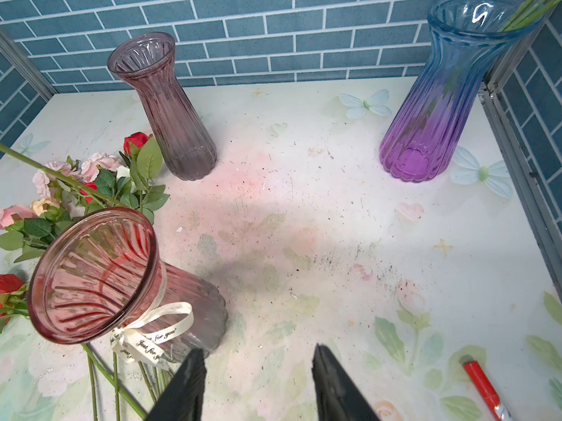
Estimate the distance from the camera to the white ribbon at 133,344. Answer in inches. 7.8 in
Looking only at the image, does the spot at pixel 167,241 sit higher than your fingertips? Yes
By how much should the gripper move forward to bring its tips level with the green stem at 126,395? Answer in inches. 5.3 in
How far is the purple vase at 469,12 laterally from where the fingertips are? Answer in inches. Right by 10.0 in
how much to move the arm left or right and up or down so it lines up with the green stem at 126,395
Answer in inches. Left by 6.6 in; down by 10.2 in
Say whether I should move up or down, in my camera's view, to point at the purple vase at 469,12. Up
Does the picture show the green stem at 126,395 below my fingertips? Yes
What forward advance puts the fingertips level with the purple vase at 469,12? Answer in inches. 11.8 in
